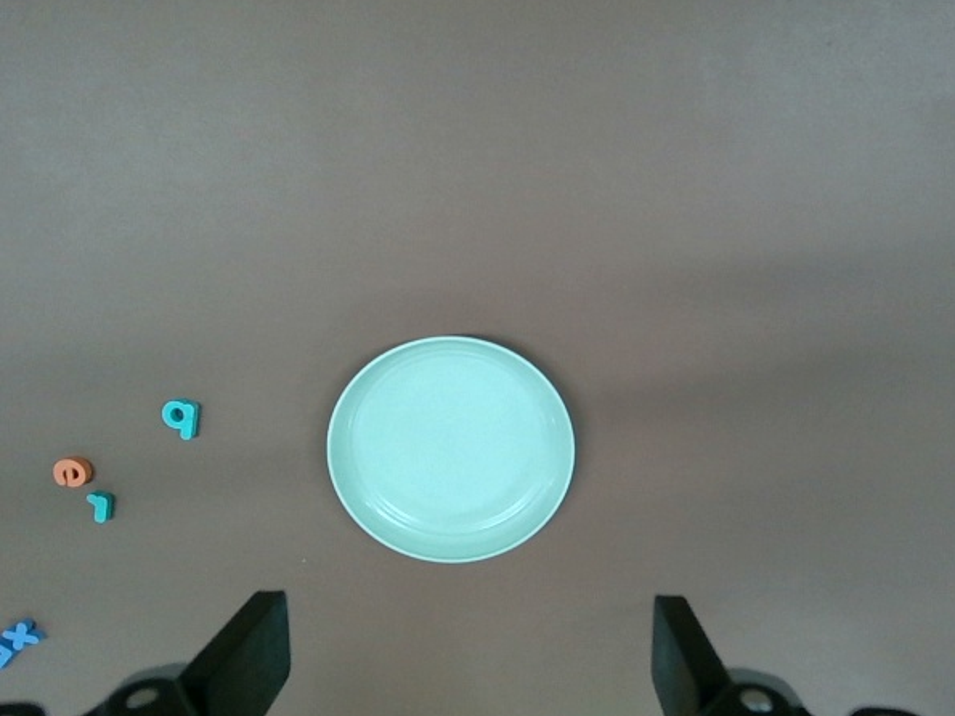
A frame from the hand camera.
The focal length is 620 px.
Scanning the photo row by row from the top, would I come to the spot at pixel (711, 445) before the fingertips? yes
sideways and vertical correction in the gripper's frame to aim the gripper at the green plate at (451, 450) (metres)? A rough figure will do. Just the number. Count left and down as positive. (0.04, 0.04)
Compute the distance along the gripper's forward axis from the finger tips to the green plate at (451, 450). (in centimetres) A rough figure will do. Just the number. 36
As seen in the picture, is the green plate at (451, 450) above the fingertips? yes
